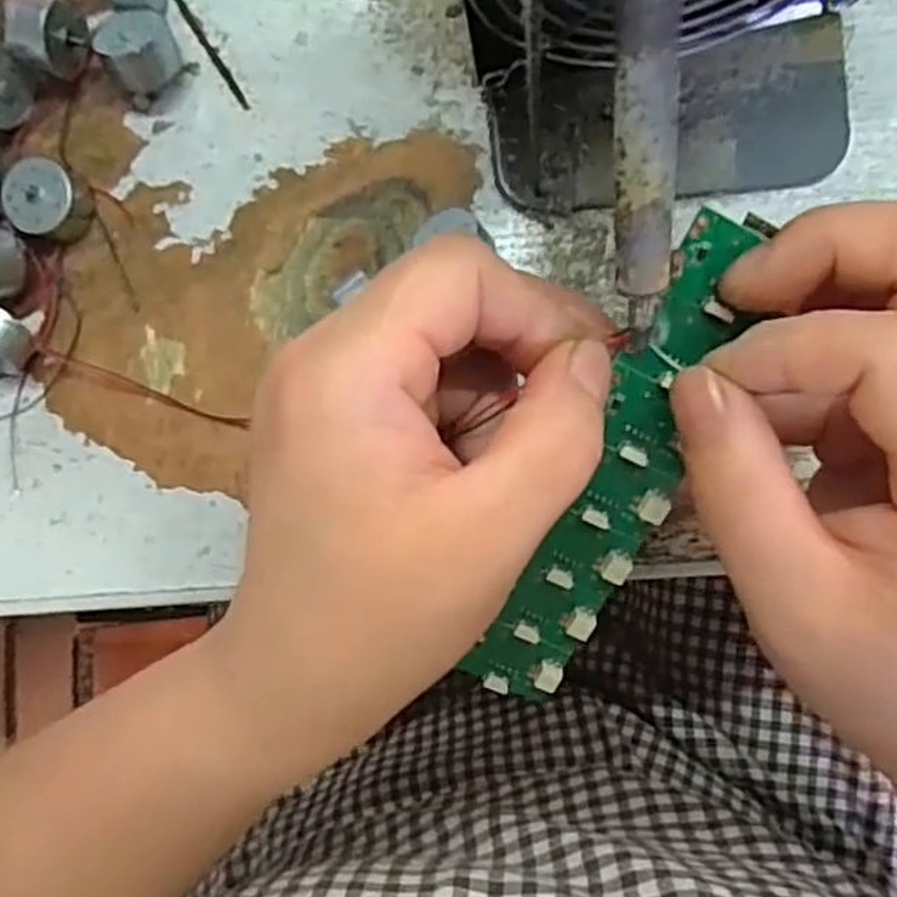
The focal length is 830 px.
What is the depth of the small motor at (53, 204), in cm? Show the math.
Edges: (0, 200), (94, 201)
Physical size ≈ 3.1 cm
Apparent size = sqrt((94 - 0)^2 + (201 - 200)^2) = 94 px
Depth = focal length * physical size / apparent size = 830 * 3.1 / 94 = 27.4 cm
